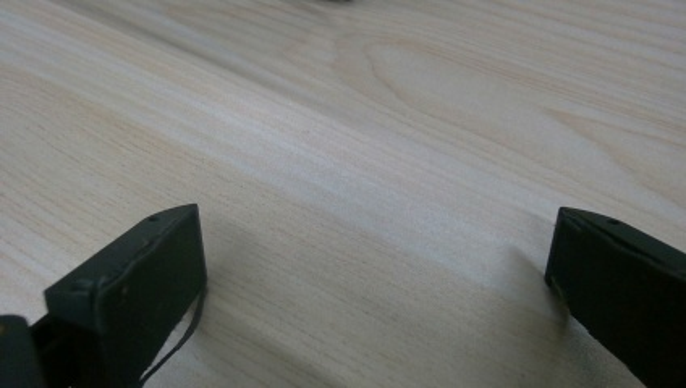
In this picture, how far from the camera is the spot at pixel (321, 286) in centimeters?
Maybe 10.0 cm.
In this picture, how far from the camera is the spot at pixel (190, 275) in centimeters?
Maybe 7.8 cm.
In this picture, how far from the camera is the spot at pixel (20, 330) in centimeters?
Maybe 4.8 cm.
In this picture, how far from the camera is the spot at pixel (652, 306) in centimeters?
Maybe 6.2 cm.
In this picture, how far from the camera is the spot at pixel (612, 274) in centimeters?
Maybe 6.9 cm.
